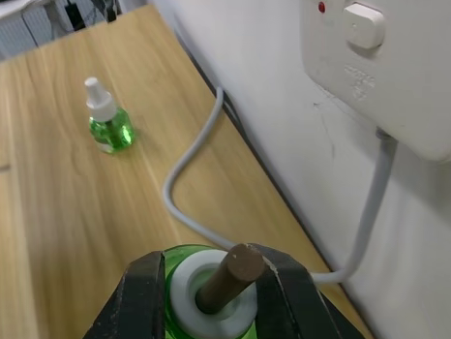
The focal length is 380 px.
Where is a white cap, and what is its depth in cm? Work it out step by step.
Location: (102, 105)
Opposite edges: (91, 77), (107, 120)
Span in pixels = √((107 - 91)² + (120 - 77)²) = 46 px
Real span ≈ 4.2 cm
Depth = focal length · real span / span in pixels = 380 · 4.2 / 46 = 34.7 cm
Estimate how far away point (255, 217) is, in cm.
33.4
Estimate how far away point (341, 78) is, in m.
0.15
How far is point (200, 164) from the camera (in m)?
0.38
